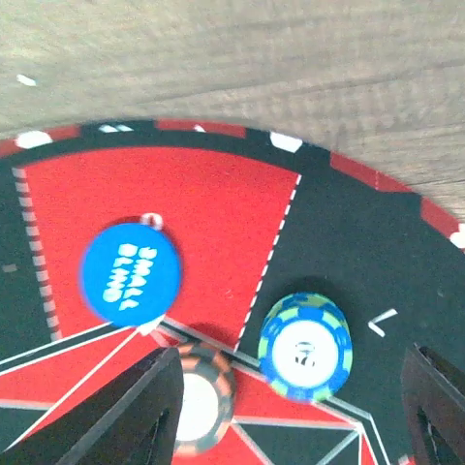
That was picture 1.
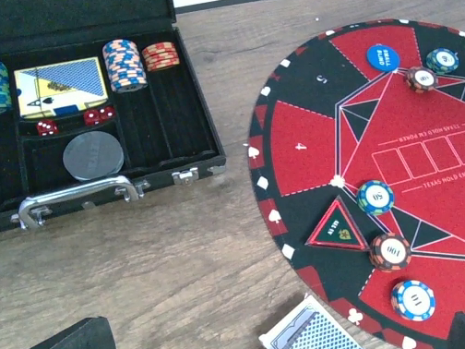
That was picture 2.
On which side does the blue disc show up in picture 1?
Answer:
left
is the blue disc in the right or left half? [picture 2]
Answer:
right
